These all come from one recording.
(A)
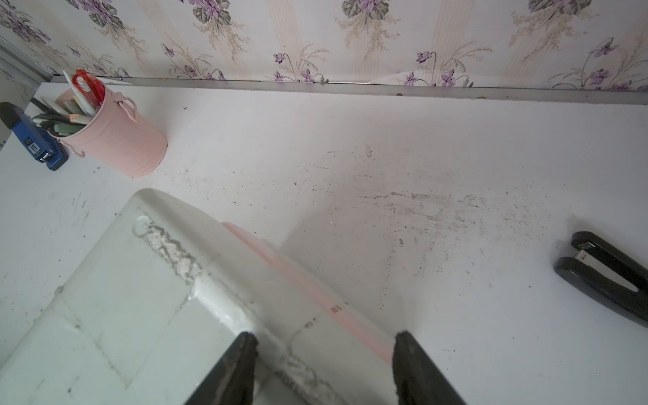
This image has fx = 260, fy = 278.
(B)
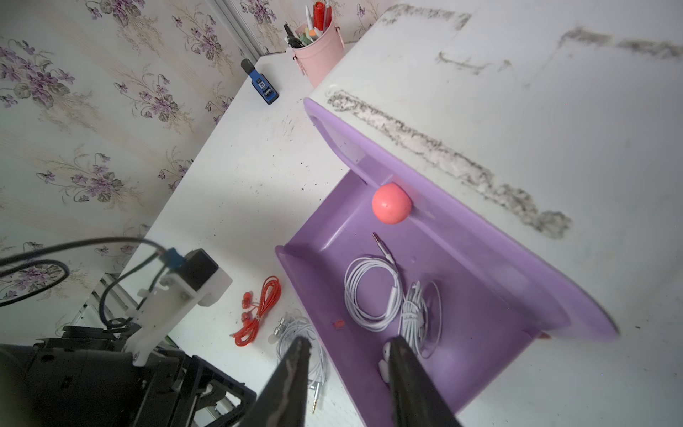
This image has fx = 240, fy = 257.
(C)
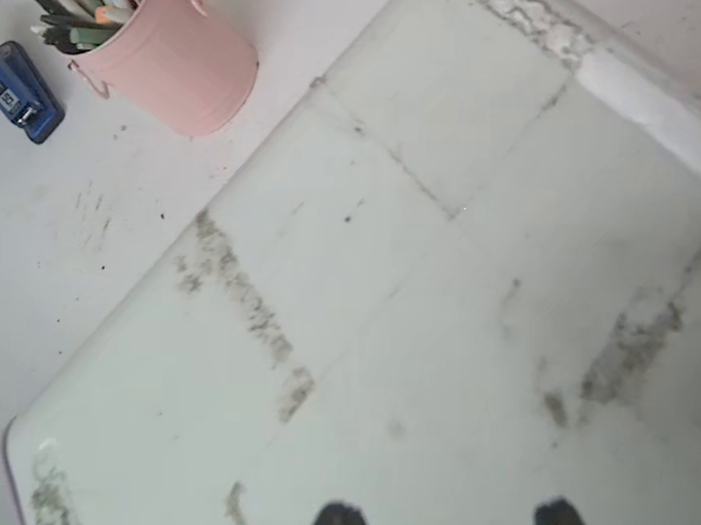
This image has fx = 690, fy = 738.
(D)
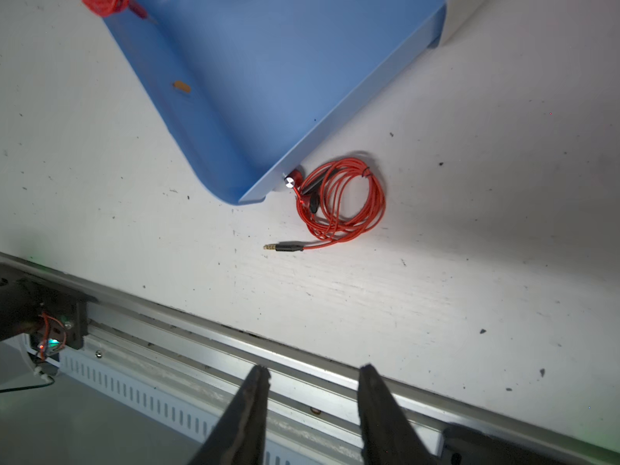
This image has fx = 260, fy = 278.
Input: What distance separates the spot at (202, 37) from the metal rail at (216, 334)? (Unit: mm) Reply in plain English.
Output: Roughly 258 mm in a straight line.
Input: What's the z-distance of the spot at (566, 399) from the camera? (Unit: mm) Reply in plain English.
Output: About 175 mm from the camera.
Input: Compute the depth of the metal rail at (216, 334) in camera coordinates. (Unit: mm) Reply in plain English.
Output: Looks like 264 mm.
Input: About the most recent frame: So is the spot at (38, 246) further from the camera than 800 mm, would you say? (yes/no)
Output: no
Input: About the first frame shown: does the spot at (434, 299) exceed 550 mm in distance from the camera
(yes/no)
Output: no
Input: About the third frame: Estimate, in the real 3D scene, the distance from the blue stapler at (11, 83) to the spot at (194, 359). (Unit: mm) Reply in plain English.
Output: About 553 mm, straight-line.
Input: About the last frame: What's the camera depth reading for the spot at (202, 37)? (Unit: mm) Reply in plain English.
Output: Roughly 225 mm from the viewpoint.
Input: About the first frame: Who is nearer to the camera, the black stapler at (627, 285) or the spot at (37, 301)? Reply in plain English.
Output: Pretty sure it's the black stapler at (627, 285).
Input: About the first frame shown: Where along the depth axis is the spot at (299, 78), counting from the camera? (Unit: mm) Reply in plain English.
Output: Estimated at 456 mm.
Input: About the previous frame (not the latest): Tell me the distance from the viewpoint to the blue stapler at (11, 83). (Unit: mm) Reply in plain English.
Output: The depth is 641 mm.
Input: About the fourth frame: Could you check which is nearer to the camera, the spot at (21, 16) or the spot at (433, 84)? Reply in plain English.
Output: It looks like the spot at (433, 84) is nearer.
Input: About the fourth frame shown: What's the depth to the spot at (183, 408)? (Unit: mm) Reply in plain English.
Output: Roughly 289 mm.
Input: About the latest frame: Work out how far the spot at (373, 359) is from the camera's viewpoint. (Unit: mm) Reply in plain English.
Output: 215 mm.
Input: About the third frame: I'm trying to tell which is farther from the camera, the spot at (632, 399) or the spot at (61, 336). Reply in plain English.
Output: It's the spot at (61, 336).
